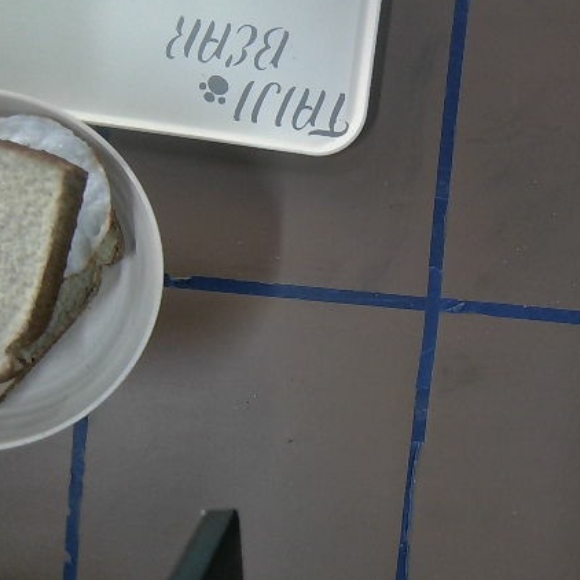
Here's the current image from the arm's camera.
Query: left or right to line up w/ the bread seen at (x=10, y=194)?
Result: Left
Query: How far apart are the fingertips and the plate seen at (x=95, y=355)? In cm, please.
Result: 31.9 cm
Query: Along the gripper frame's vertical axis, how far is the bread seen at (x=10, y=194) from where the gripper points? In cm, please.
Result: Up 8.8 cm
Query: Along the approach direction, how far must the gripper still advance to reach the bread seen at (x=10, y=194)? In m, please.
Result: 0.186 m
